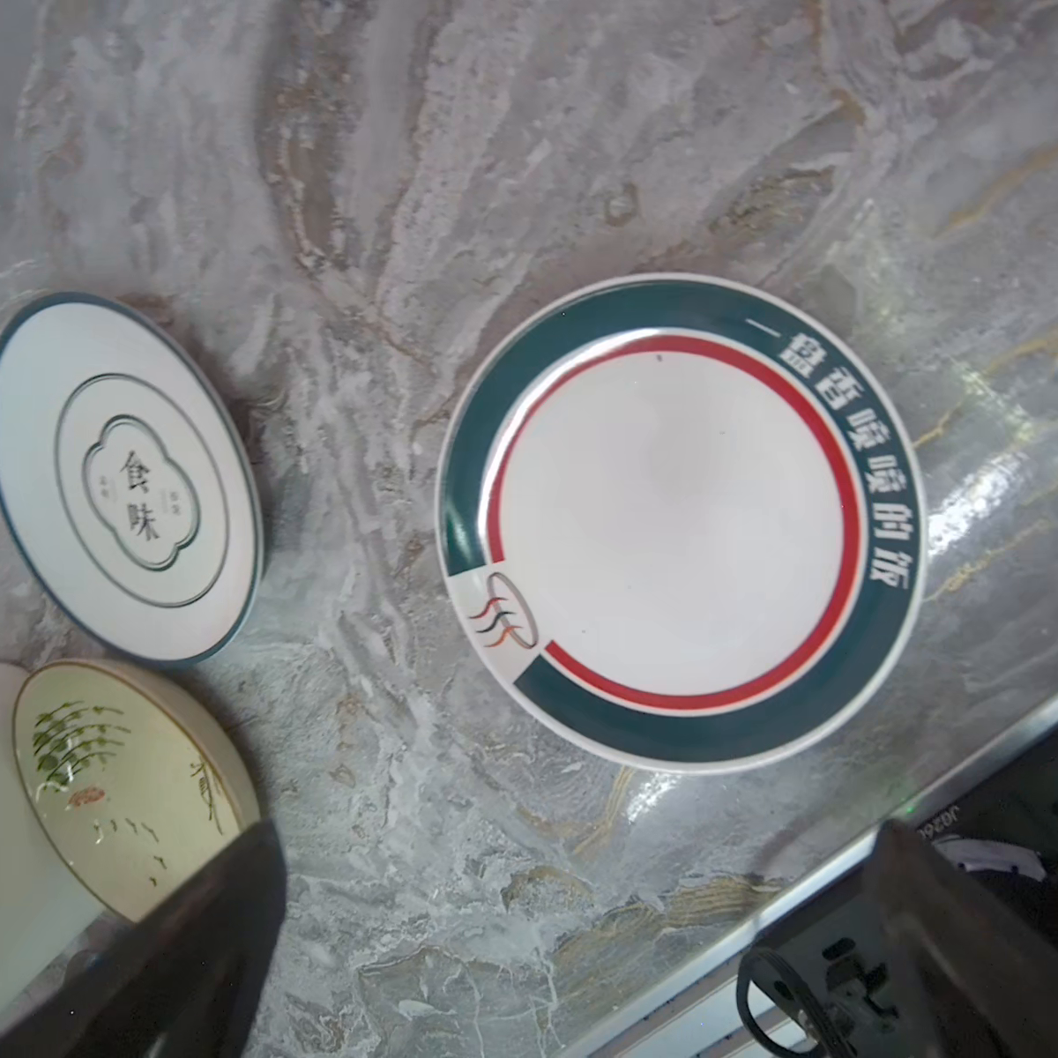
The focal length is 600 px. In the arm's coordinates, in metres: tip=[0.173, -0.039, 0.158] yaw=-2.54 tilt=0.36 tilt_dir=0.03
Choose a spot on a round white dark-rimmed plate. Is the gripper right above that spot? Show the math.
Round white dark-rimmed plate: pixel (682, 509)
Where the gripper would land: (683, 546)
Error right in the image ≈ -0.001 m
Error up in the image ≈ 0.014 m
Image right, in the arm's axes = (cos(yaw), sin(yaw)) = (cos(-2.54), sin(-2.54)) = (-0.824, -0.566)
Image up, in the arm's axes = (-sin(yaw), cos(yaw)) = (0.566, -0.824)
Move = error right * image right + error up * image up = -0.001 * (-0.824, -0.566) + 0.014 * (0.566, -0.824) = (0.009, -0.011) m
New position = tip + move = (0.173, -0.039) + (0.009, -0.011) = (0.182, -0.050) m
Distance to move = sqrt(0.009^2 + (-0.011)^2) = 0.014 m
Lined up (within 0.02 m)? 0.014 < 0.02, so yes
